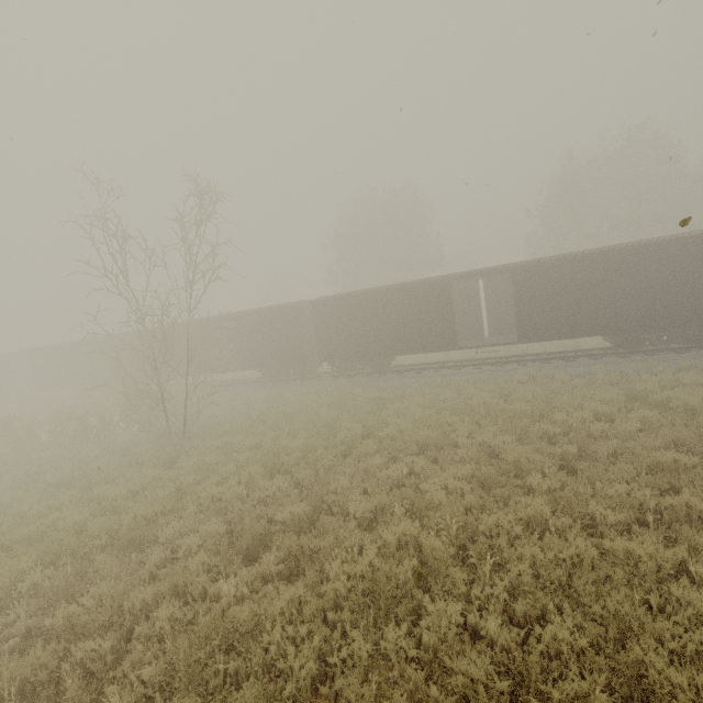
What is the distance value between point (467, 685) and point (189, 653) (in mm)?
3251

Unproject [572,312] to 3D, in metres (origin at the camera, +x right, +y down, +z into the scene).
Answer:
(9.95, -1.75, 15.80)

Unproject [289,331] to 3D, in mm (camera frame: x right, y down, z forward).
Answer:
(-3744, -1226, 21203)

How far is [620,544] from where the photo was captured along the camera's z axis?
16.4 feet

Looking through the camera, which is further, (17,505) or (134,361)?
(134,361)

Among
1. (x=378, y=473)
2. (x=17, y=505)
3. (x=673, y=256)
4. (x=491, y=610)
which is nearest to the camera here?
(x=491, y=610)

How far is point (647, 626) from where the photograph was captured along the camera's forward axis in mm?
3924

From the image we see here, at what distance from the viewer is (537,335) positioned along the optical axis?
53.9ft

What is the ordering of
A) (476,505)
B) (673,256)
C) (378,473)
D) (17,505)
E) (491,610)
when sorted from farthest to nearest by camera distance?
(673,256)
(17,505)
(378,473)
(476,505)
(491,610)

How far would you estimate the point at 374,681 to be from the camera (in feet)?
12.6

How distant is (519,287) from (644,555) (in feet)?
44.5

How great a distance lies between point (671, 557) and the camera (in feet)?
16.2

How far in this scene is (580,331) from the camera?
51.9ft

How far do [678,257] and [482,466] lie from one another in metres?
13.4

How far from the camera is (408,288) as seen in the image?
1827 centimetres

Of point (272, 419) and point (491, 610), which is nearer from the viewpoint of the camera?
point (491, 610)

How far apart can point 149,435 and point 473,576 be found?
1405cm

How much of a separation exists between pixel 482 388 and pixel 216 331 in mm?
16920

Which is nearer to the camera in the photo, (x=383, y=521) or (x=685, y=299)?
(x=383, y=521)

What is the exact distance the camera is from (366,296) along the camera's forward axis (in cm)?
1916

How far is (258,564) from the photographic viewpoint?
20.4 feet

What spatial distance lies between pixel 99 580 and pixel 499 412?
11.1 meters

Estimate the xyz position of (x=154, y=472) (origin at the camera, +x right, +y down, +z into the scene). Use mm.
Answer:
(-5907, 3637, 10531)
